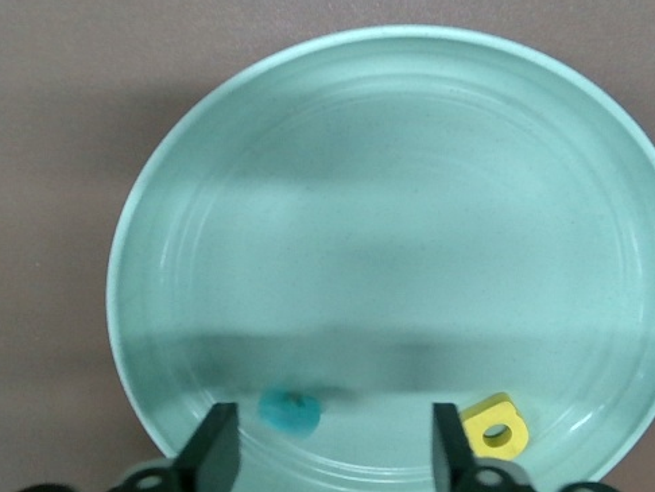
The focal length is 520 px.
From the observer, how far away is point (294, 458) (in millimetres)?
221

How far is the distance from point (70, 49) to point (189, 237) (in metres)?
0.073

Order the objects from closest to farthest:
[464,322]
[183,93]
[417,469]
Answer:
[183,93], [464,322], [417,469]

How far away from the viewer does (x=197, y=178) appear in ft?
0.574

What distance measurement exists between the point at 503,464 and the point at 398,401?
0.104m

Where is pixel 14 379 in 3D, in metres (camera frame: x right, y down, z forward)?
(-0.127, 0.054, 0.223)

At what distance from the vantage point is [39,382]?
0.732 ft

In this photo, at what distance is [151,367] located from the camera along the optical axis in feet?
0.634

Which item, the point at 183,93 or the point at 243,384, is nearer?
the point at 183,93

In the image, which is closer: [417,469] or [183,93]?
[183,93]

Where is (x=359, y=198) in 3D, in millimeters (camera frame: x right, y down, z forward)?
(11, -17, 185)

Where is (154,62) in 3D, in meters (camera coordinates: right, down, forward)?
(-0.058, -0.061, 0.177)

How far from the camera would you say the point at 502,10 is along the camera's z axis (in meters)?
0.165

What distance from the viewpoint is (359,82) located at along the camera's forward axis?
6.44 inches

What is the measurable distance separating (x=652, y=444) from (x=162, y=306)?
0.704ft

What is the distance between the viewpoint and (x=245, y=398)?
213 millimetres

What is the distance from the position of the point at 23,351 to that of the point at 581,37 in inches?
9.46

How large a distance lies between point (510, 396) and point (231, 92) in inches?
6.22

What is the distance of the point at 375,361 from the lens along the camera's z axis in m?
0.208

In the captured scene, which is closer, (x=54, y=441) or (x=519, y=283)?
(x=519, y=283)

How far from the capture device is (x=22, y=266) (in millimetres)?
205

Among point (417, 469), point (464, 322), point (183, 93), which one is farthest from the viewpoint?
point (417, 469)
